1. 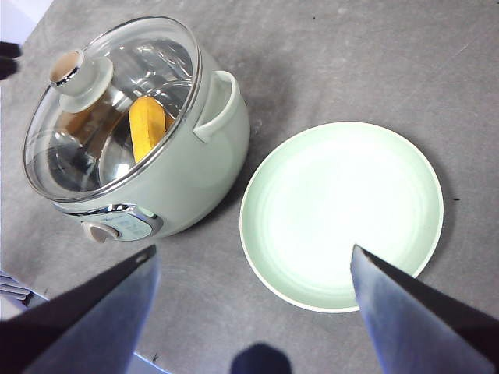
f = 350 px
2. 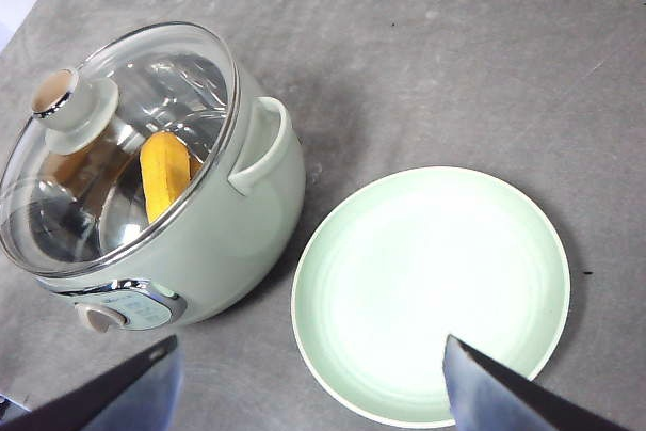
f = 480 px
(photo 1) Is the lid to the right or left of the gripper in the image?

left

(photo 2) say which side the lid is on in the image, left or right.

left

